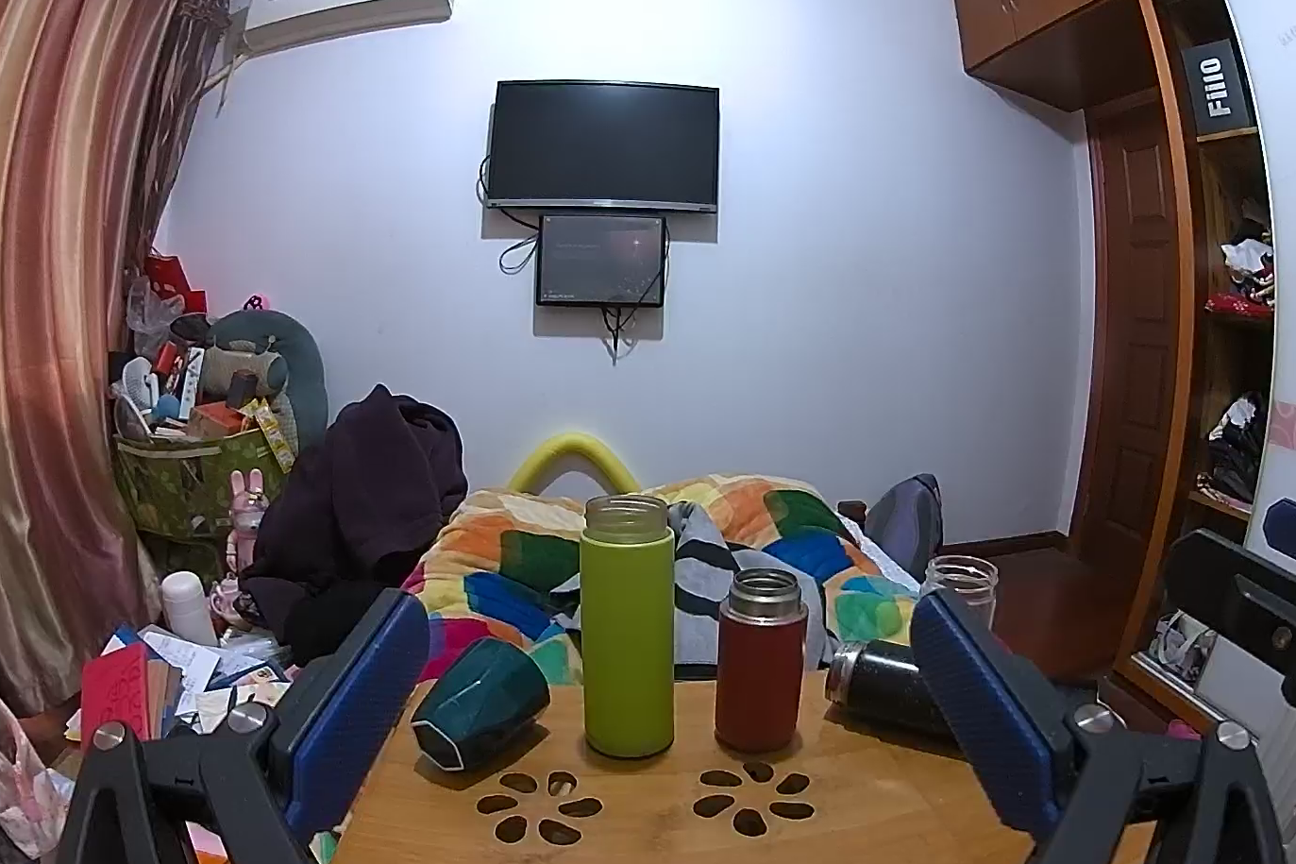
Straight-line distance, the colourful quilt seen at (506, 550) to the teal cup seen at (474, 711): 60 cm.
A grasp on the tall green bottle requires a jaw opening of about 6 cm.
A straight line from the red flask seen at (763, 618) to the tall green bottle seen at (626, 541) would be 10 cm long.
